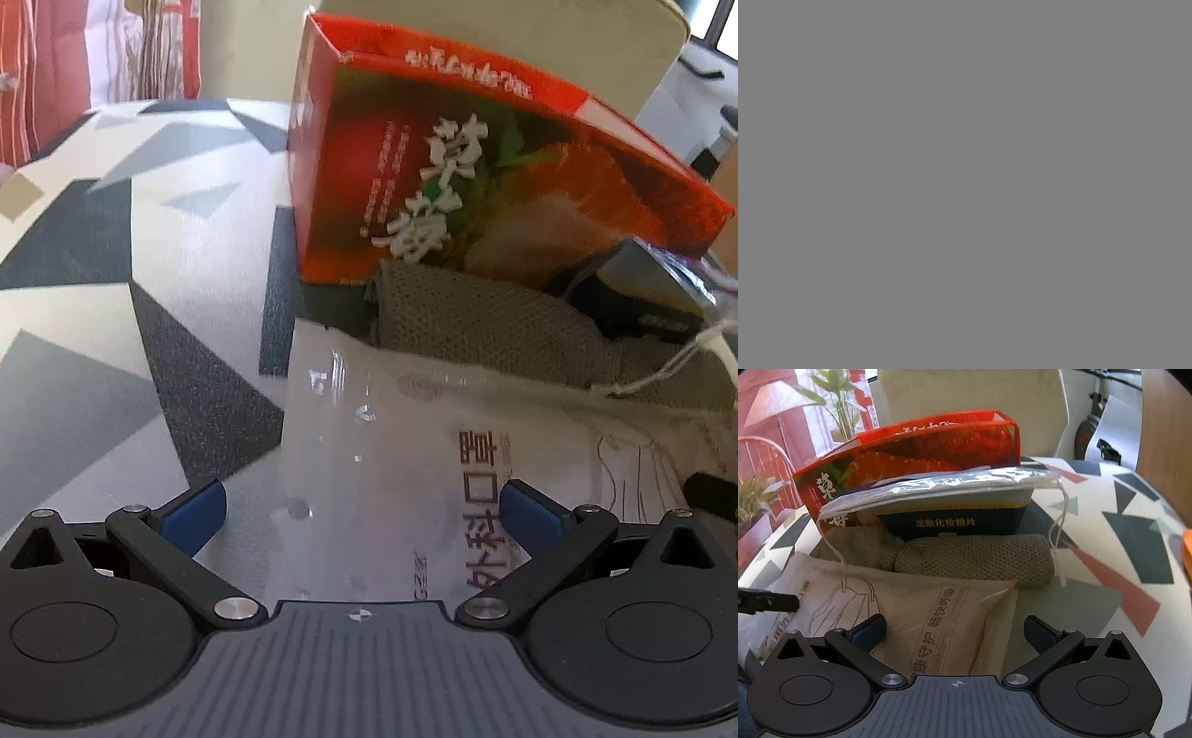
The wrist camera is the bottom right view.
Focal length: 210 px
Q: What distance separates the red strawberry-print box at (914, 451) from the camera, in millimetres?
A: Estimated at 198 mm.
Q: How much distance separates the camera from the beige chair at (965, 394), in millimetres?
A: I'd estimate 341 mm.
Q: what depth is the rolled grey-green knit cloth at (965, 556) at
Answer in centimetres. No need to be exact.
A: It's roughly 19 cm from the lens.
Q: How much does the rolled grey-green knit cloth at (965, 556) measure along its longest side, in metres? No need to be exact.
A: Around 0.15 m long.
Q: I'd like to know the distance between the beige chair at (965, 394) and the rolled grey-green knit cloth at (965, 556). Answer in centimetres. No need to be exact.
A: My estimate is 39 cm.
